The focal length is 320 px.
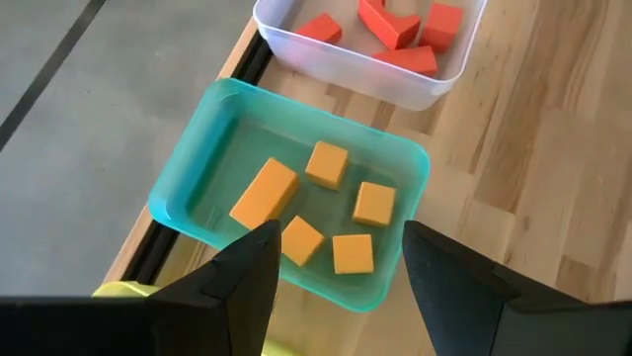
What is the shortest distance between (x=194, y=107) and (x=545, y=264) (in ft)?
4.249

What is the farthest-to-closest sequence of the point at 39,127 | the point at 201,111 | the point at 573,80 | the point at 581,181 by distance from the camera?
the point at 39,127 > the point at 573,80 > the point at 581,181 > the point at 201,111

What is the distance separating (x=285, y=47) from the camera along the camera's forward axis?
11.60 inches

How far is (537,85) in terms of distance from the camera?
1.027 feet

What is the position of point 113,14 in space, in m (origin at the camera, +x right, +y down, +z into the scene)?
(-0.943, -0.765, 1.454)

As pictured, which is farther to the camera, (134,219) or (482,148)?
(134,219)

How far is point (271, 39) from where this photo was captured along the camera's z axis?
0.290 meters

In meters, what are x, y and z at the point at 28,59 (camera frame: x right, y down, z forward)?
(-1.290, -0.538, 1.409)

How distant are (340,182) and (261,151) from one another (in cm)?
8.2

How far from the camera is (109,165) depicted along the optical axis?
124.2cm

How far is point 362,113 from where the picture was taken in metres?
0.316

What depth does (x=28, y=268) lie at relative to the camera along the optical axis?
1.143m

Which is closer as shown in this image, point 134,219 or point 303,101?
point 303,101

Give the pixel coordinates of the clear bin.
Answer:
[342,71]

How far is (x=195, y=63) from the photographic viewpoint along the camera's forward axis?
135.1 centimetres

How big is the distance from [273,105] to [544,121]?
0.842ft

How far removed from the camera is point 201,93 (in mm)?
1309

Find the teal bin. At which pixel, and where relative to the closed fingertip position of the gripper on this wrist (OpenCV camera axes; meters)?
(188, 158), offset (-0.116, -0.037, 0.151)

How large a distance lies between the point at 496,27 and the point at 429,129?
0.464ft
